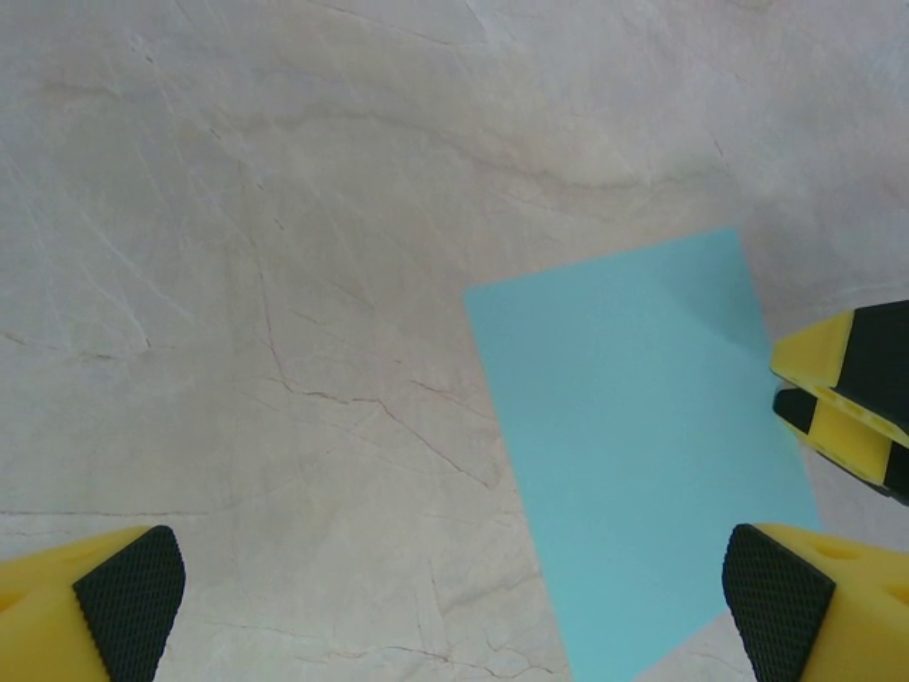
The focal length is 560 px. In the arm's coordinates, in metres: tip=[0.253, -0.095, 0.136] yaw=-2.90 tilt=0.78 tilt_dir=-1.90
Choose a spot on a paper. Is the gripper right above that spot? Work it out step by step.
Paper: at (627, 361)
Where the gripper would land: (290, 497)
Gap right in the image ≈ 0.160 m
Gap up in the image ≈ 0.056 m
Image right, in the arm's axes = (cos(yaw), sin(yaw)) = (cos(-2.90), sin(-2.90)) = (-0.971, -0.239)
Image up, in the arm's axes = (-sin(yaw), cos(yaw)) = (0.239, -0.971)
Move = gap right * image right + gap up * image up = 0.160 * (-0.971, -0.239) + 0.056 * (0.239, -0.971) = (-0.142, -0.093) m
New position = tip + move = (0.253, -0.095) + (-0.142, -0.093) = (0.111, -0.188) m
Distance to move = sqrt((-0.142)^2 + (-0.093)^2) = 0.170 m
Lined up (within 0.02 m)? 0.170 >= 0.02, so no
